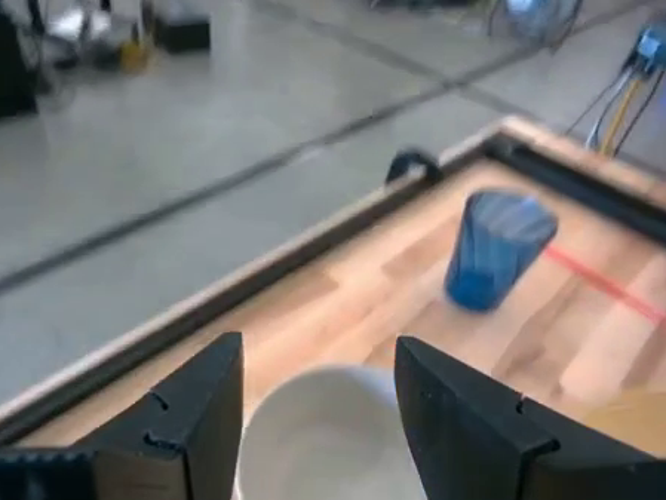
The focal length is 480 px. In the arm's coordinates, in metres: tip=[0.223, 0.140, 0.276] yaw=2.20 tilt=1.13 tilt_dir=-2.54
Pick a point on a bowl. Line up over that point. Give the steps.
Bowl: at (321, 460)
Where the gripper would land: below the image
Gap right in the image ≈ 0.035 m
Gap up in the image ≈ 0.094 m
Image right, in the arm's axes = (cos(yaw), sin(yaw)) = (cos(2.20), sin(2.20)) = (-0.589, 0.808)
Image up, in the arm's axes = (-sin(yaw), cos(yaw)) = (-0.808, -0.589)
Move = gap right × image right + gap up × image up = 0.035 × (-0.589, 0.808) + 0.094 × (-0.808, -0.589) = (-0.097, -0.027) m
New position = tip + move = (0.223, 0.140) + (-0.097, -0.027) = (0.126, 0.113) m
Length of the move = √((-0.097)² + (-0.027)²) = 0.101 m
Already lined up (within 0.02 m)? 0.101 ≥ 0.02, so no
